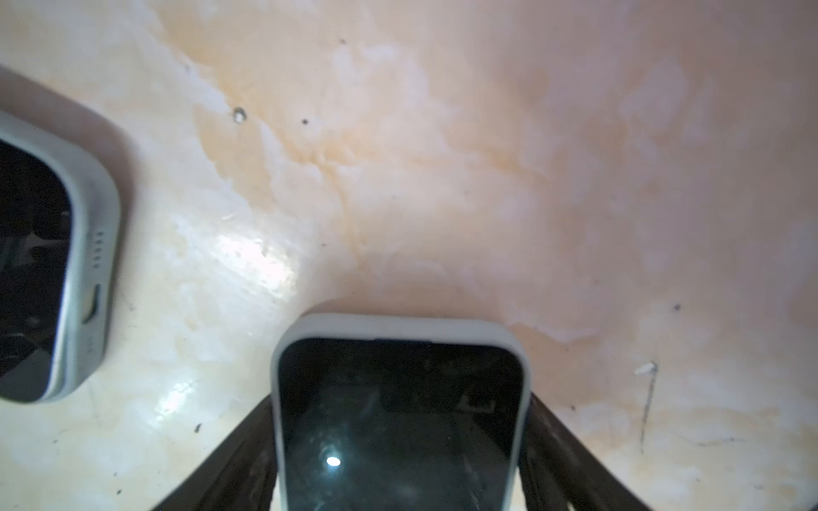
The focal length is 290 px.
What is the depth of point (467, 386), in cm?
7.7
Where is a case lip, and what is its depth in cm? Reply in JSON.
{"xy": [362, 327], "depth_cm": 7.9}
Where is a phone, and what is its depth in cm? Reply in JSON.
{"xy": [401, 398], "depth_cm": 7.7}
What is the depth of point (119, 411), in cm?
9.7
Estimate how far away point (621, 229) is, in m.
0.083
